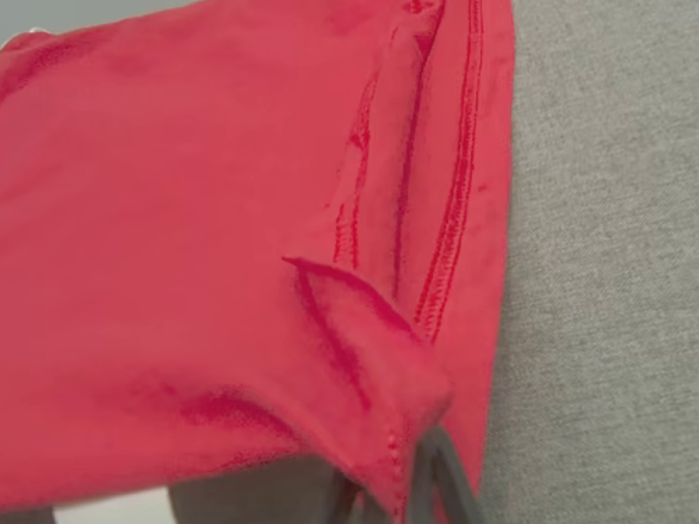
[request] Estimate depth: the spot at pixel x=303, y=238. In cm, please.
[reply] 20.4 centimetres
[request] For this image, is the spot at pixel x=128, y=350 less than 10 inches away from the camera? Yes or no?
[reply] yes
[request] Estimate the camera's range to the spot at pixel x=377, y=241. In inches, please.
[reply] 7.3 inches
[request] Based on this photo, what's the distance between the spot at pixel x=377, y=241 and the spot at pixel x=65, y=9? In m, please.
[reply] 0.731 metres
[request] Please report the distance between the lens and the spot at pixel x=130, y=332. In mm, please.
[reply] 193 millimetres
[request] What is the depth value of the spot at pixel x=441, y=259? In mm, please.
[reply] 182 millimetres
